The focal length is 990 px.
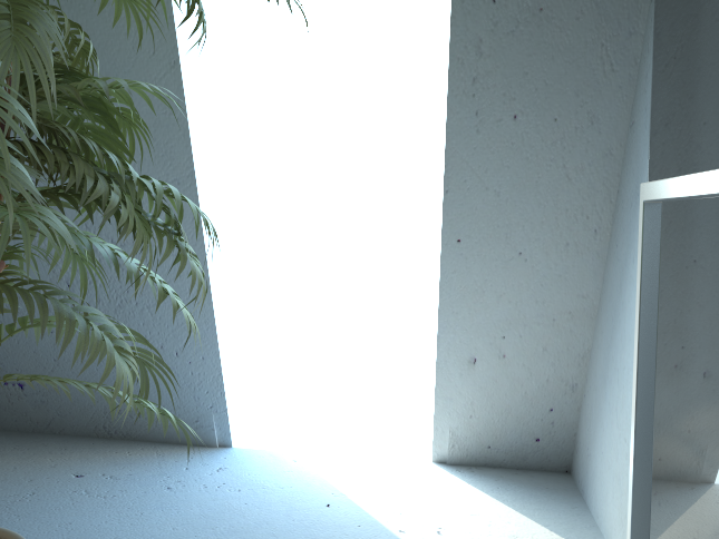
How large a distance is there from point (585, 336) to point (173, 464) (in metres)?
1.30

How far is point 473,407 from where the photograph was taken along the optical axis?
311cm

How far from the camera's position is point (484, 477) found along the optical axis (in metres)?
3.14

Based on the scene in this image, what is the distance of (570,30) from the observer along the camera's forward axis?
229 centimetres

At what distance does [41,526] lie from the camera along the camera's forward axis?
2.42 meters

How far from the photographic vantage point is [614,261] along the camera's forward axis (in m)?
2.57

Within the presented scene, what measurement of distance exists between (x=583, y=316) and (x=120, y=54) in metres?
1.46

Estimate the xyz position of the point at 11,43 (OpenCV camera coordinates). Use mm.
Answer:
(-426, -276, 1173)

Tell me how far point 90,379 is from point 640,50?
196cm

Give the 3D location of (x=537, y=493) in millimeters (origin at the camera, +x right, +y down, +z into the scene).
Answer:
(519, 656, 2983)

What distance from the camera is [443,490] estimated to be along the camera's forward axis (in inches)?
116

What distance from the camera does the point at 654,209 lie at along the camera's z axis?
1.60m

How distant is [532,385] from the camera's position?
303 cm

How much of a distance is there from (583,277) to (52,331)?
1.61 meters

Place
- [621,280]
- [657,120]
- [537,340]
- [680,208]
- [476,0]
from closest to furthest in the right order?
[680,208], [657,120], [476,0], [621,280], [537,340]

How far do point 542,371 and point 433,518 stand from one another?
0.58m

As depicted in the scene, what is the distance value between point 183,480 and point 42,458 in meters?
0.50

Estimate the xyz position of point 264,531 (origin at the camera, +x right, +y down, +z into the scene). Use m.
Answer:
(-0.24, 0.65, 2.48)

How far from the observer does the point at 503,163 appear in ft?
8.31

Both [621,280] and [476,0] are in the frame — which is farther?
[621,280]

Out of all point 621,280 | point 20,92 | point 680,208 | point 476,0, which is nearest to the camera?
point 20,92

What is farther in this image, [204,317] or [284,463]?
[284,463]
